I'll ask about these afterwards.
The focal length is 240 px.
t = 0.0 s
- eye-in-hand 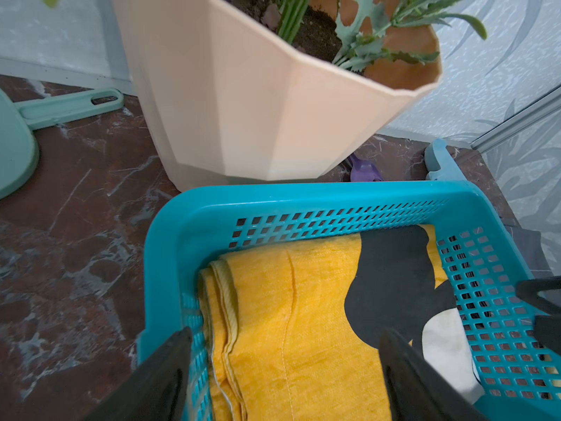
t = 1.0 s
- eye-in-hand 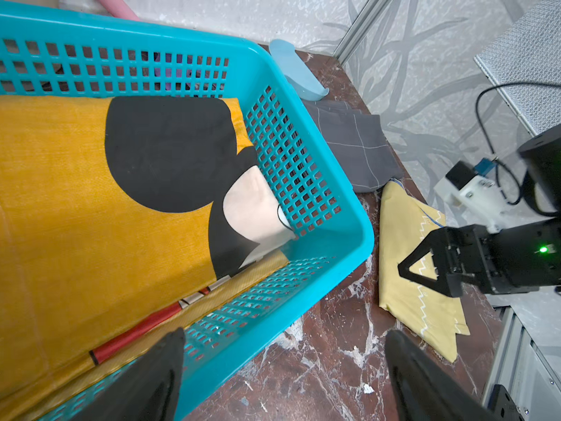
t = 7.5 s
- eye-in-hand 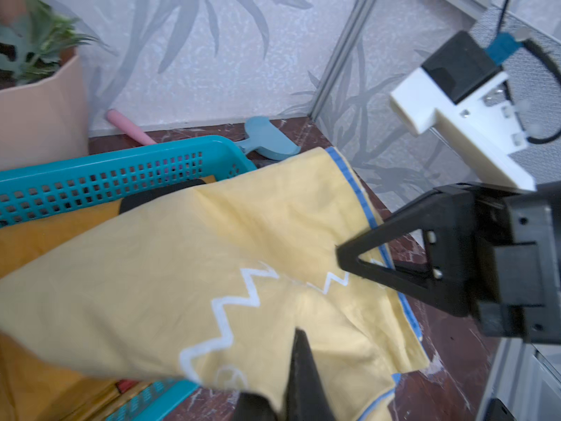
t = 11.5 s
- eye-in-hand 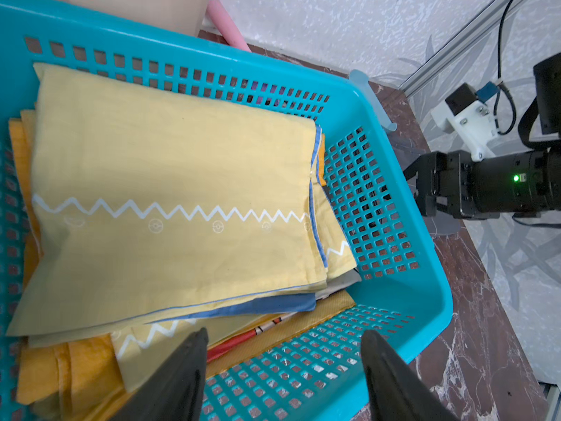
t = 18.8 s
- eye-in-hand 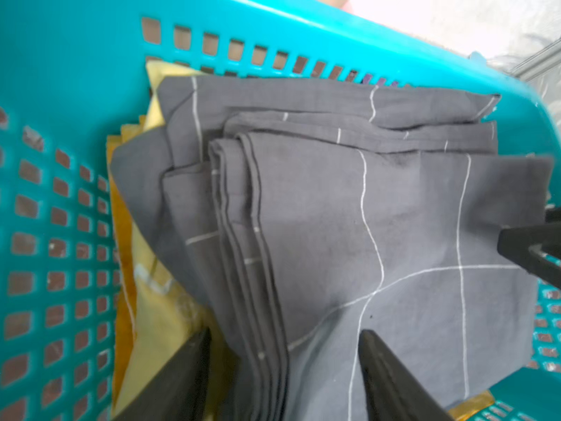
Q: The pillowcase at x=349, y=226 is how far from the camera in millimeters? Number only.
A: 106
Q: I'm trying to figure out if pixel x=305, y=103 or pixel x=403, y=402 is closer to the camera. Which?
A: pixel x=403, y=402
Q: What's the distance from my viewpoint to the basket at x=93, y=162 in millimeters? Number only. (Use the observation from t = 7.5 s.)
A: 275
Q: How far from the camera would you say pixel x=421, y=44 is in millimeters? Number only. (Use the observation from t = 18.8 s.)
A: 127
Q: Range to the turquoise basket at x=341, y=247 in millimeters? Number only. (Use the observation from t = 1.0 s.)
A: 235
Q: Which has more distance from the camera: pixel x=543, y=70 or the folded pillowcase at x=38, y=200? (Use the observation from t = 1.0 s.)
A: pixel x=543, y=70
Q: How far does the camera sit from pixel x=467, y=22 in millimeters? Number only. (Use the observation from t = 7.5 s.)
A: 470
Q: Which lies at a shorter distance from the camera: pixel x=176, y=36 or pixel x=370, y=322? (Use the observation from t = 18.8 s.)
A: pixel x=176, y=36
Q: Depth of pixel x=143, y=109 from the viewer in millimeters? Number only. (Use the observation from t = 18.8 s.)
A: 112
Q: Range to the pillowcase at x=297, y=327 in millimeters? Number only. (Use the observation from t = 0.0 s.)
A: 191
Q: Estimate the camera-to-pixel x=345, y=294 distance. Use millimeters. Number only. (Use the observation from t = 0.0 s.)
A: 218
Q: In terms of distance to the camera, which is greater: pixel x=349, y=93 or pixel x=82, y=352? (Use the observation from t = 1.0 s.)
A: pixel x=349, y=93
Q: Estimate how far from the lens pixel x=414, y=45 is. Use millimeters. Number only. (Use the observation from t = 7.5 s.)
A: 545
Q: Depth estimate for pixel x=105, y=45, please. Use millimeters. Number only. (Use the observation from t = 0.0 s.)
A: 243
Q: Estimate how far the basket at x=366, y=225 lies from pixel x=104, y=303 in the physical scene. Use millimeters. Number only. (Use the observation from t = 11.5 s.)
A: 260
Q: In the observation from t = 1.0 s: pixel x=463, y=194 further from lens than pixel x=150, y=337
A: Yes
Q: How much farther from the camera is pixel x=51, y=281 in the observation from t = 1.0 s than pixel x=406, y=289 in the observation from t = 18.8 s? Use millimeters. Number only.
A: 42
